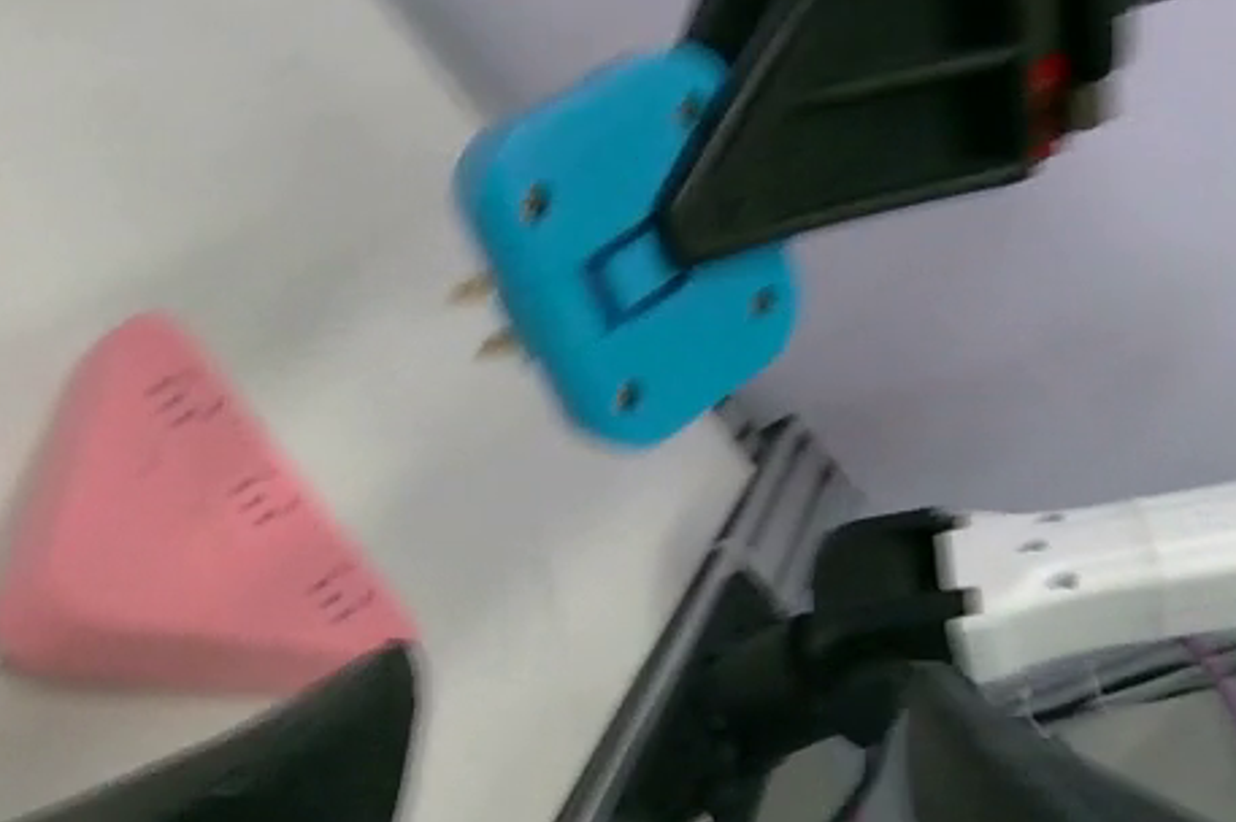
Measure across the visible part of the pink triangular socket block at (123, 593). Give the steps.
Real span ≈ 11.0 cm
Endpoints: (25, 671), (289, 464)
Span in pixels = √((289 - 25)² + (671 - 464)²) = 335 px
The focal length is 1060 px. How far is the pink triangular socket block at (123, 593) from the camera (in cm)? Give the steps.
Distance from the camera = focal length × real span / span in pixels = 1060 × 11.0 / 335 = 34.8 cm
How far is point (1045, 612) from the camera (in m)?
0.439
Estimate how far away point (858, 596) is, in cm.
47.0
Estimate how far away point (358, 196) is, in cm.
52.1
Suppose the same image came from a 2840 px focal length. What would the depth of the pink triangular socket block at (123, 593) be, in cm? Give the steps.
Distance from the camera = focal length × real span / span in pixels = 2840 × 11.0 / 335 = 93.3 cm
